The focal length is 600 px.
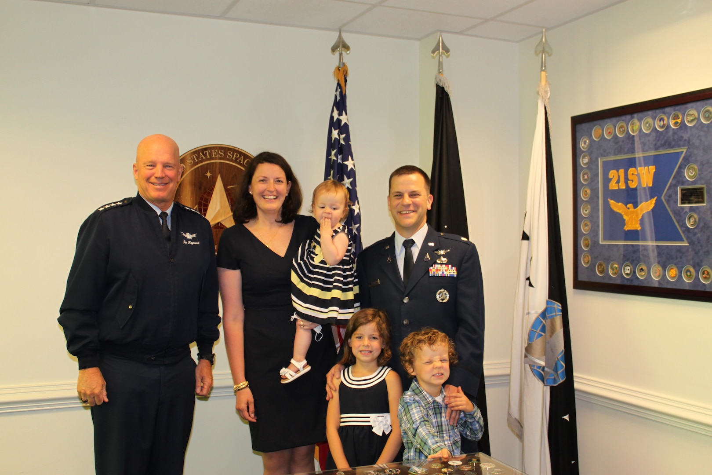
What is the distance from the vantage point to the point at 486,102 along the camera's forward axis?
401 centimetres

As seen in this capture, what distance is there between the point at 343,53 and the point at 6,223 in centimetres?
221

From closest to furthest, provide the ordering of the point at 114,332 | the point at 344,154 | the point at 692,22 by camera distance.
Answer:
the point at 114,332, the point at 692,22, the point at 344,154

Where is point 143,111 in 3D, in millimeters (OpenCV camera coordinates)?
(-1227, -723, 3443)

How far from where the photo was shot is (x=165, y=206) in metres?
2.46

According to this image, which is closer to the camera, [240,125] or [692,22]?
[692,22]

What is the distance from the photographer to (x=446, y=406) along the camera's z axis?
7.90 ft

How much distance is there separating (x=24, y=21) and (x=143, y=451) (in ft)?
7.68

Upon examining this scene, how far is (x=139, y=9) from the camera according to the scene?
11.1 feet

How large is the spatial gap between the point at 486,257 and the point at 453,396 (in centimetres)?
175

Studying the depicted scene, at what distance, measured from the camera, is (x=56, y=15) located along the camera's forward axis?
3.24 metres

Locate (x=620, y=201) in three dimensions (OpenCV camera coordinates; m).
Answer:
(1.44, -0.20, 3.26)

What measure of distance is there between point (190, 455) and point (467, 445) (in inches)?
72.6

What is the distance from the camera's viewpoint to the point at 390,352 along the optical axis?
253cm

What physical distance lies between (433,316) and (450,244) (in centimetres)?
32

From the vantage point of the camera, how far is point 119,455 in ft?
7.54

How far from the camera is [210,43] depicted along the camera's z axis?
3570 millimetres

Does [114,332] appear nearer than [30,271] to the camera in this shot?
Yes

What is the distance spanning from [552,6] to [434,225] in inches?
54.5

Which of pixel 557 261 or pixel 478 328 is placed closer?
pixel 478 328

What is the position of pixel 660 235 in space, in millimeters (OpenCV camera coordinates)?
(1557, -10, 3059)

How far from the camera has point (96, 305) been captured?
229 cm

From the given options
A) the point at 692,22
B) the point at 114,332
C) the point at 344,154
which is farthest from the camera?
the point at 344,154
